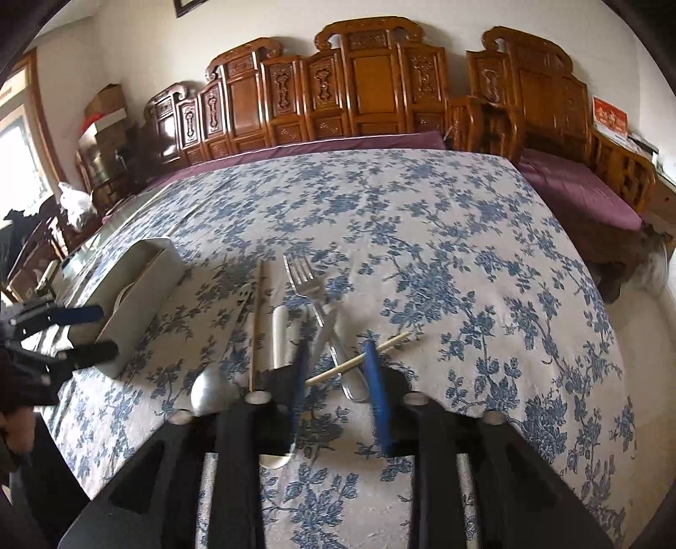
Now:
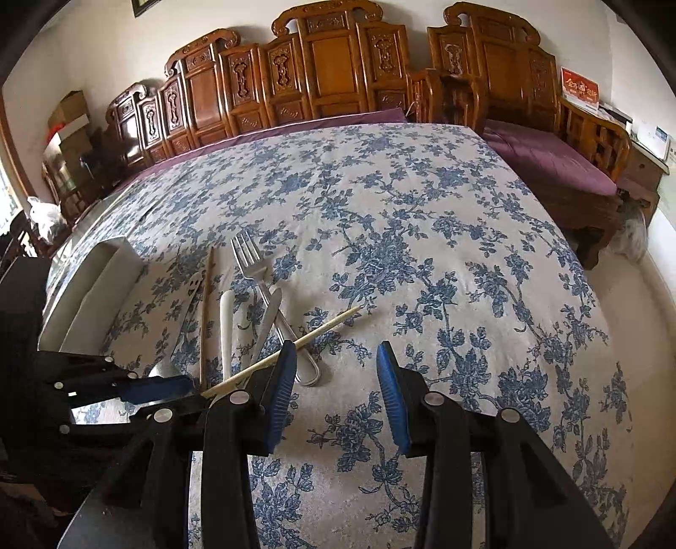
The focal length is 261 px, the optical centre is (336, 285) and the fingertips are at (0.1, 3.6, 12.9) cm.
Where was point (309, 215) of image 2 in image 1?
[359, 239]
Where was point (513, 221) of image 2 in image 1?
[547, 259]
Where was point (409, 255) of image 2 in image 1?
[454, 287]
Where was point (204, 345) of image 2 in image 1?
[254, 356]
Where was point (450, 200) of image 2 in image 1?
[490, 235]
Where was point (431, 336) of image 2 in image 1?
[471, 364]
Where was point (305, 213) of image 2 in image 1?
[356, 236]
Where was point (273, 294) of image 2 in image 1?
[328, 314]
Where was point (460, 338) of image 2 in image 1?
[496, 366]
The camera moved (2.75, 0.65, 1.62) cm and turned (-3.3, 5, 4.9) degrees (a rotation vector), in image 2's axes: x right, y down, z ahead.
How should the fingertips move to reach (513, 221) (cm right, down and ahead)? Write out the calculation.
In image 1: (547, 259)
Lens distortion: too large to triangulate
Depth by eye ~ 24.8 cm
Right of the camera ~ 20.8 cm
Down from the camera ~ -7.4 cm
From the fingertips = (right, down, depth) - fingertips = (20.8, -7.4, 24.8) - (0.1, 3.6, 12.9) = (20.7, -11.0, 11.9) cm
Between the fingers? no
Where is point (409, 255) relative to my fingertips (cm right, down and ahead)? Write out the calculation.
In image 1: (454, 287)
Lens distortion: too large to triangulate
Depth by eye ~ 23.6 cm
Right of the camera ~ 6.8 cm
Down from the camera ~ -2.8 cm
From the fingertips = (right, down, depth) - fingertips = (6.8, -2.8, 23.6) - (0.1, 3.6, 12.9) = (6.7, -6.4, 10.7) cm
Between the fingers? no
